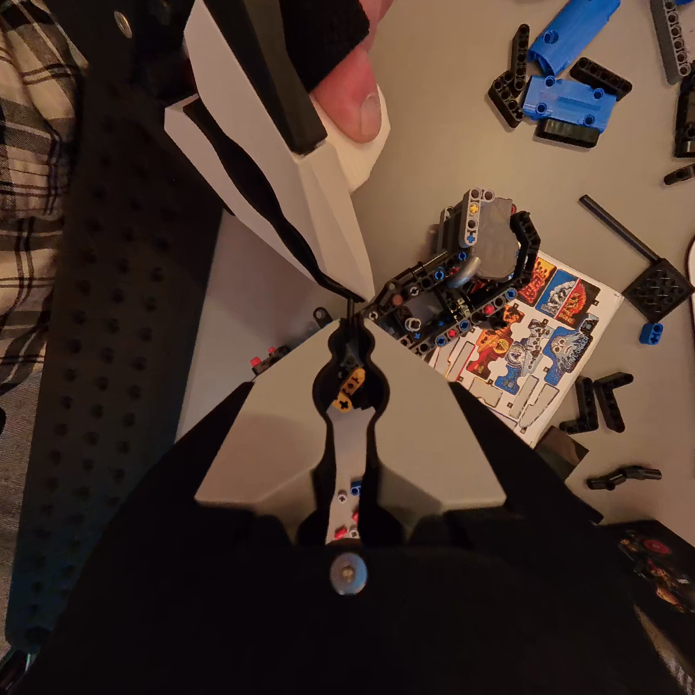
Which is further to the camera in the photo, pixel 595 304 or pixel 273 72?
pixel 595 304

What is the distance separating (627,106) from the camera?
0.703ft

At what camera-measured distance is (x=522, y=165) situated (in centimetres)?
22.2

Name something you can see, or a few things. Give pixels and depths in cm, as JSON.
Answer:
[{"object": "thin black pin", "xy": [349, 306], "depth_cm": 15.4}, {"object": "sticker sheet", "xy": [549, 341], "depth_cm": 23.1}, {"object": "black perforated board", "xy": [115, 300], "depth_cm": 22.6}]

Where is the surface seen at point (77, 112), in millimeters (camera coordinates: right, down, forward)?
(-177, -154, 216)

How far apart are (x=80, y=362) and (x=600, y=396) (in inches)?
14.68

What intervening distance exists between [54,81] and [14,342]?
173 mm

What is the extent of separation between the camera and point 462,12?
0.216 m

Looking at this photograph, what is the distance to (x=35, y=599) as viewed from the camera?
251mm

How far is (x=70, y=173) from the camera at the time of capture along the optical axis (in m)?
0.222

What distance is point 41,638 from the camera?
0.255 metres

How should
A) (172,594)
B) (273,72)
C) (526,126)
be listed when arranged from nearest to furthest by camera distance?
1. (172,594)
2. (273,72)
3. (526,126)

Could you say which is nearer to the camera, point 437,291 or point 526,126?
point 437,291

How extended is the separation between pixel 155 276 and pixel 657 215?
13.72 inches

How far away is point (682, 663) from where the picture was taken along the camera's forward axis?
149mm

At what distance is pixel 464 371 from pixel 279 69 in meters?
0.206

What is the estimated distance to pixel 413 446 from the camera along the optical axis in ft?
0.244

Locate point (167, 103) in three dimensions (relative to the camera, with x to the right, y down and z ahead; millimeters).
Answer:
(-66, -89, 120)
